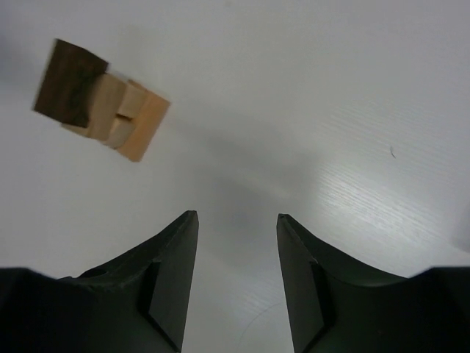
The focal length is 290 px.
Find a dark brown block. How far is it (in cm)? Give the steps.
Position in the image: (74, 69)
Endpoints: (59, 120), (83, 48)
Apparent size = sqrt((83 - 59)^2 + (120 - 48)^2) = 76 px
Real size: about 5.8 cm
Depth = focal length * real size / apparent size = 290 * 5.8 / 76 = 22.1 cm
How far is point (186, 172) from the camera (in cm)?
30.8
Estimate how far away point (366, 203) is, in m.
0.27
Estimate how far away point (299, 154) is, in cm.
28.5
